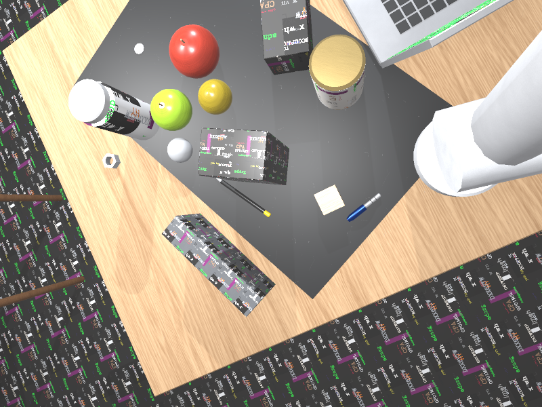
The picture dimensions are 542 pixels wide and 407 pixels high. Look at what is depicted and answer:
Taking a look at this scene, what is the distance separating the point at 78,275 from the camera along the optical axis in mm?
1591

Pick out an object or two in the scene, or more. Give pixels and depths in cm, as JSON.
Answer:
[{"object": "ball", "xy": [179, 150], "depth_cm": 59.2}, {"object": "nut", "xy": [108, 161], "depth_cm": 66.3}, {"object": "jar", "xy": [111, 110], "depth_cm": 51.5}, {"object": "box", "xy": [219, 261], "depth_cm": 52.6}]

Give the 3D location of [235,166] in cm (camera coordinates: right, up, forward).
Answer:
(-4.5, 4.7, 44.8)

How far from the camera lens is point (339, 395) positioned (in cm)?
133.7

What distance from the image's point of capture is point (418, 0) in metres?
0.532

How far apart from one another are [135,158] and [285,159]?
0.288 metres

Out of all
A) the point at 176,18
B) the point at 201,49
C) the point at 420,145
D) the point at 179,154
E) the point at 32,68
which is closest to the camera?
the point at 420,145

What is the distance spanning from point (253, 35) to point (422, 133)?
323mm

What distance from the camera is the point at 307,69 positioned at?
1.904 ft

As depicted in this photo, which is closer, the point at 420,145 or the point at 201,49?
the point at 420,145

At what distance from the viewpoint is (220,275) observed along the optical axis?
52.6 cm

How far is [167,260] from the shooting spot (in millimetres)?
644

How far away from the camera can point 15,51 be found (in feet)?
2.345

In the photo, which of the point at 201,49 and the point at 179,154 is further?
the point at 179,154

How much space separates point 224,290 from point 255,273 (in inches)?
2.68

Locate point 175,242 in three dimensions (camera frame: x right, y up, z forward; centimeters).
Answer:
(-14.6, -6.0, 54.2)

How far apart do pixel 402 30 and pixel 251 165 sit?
324 mm

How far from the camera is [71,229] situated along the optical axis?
1597 millimetres
